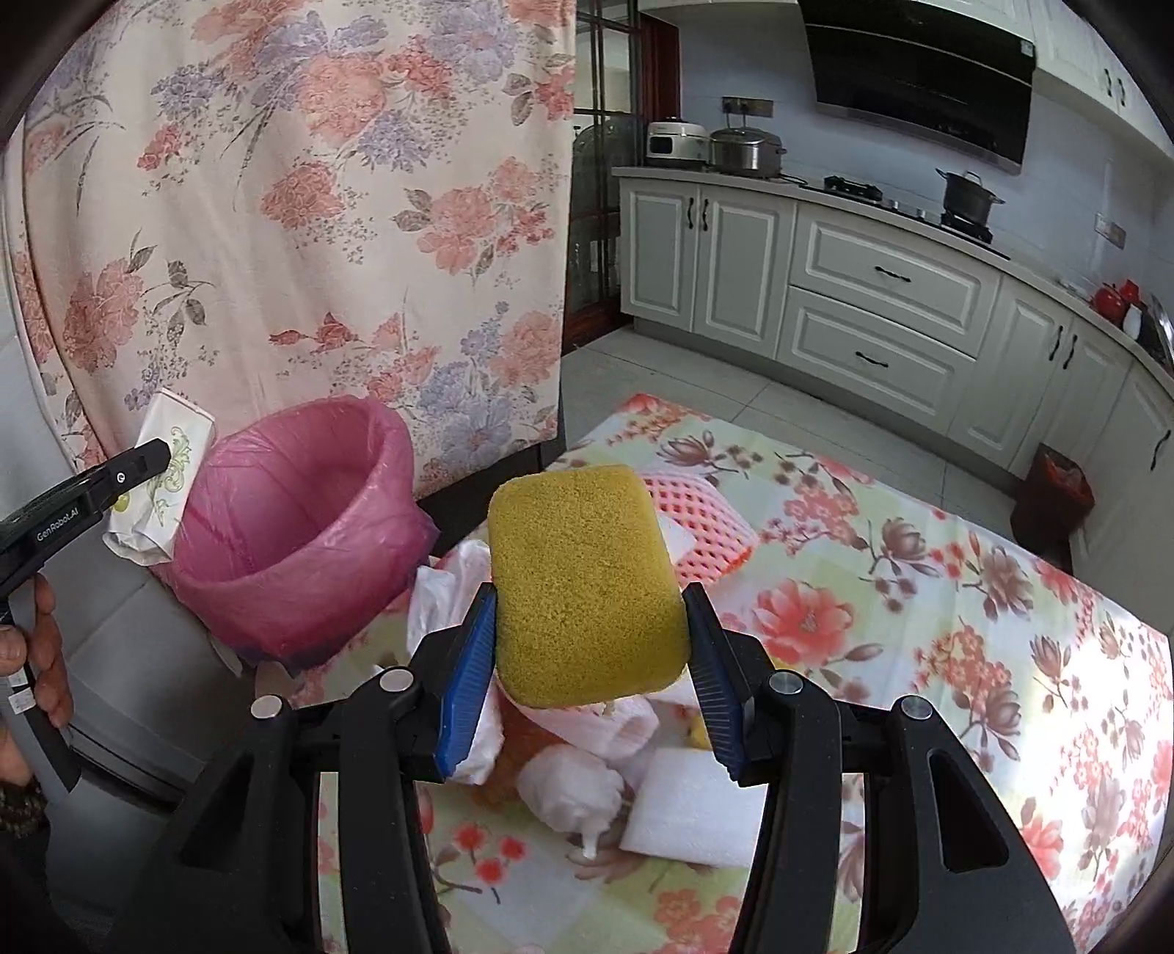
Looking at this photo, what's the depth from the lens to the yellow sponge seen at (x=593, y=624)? approx. 10.6cm
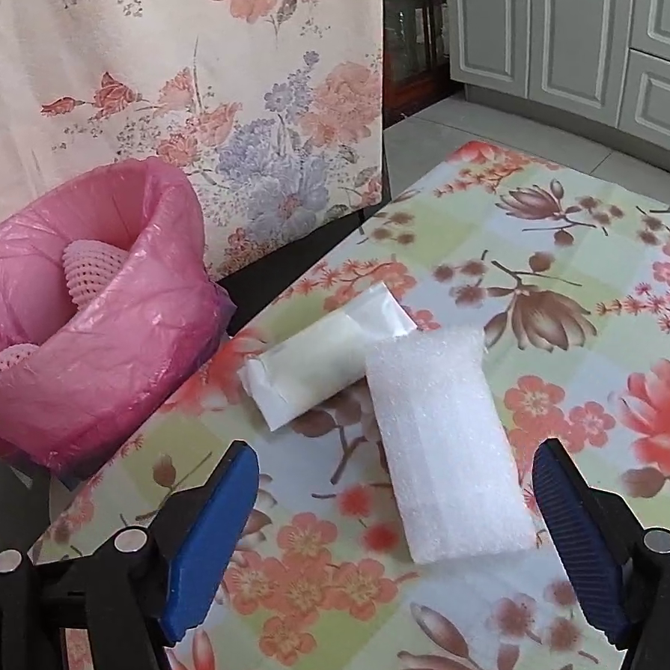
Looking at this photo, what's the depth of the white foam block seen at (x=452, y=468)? approx. 17.9cm
